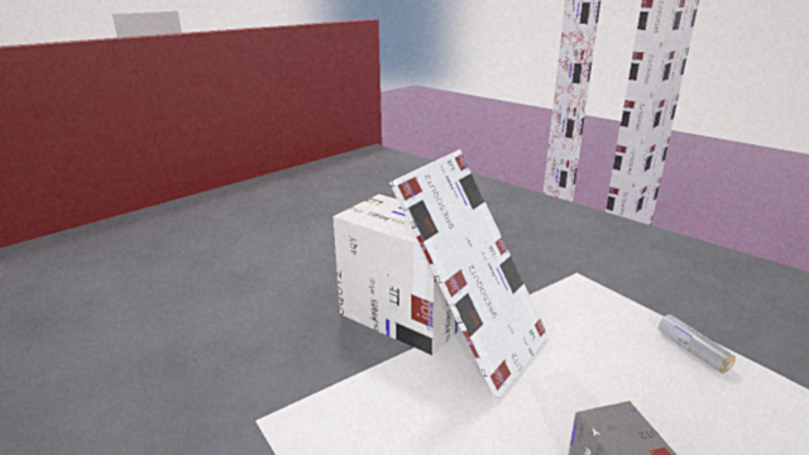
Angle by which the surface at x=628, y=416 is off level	0 degrees
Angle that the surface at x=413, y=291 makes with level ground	90 degrees
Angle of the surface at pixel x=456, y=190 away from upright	33 degrees
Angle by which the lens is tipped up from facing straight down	65 degrees
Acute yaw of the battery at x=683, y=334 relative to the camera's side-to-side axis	66 degrees
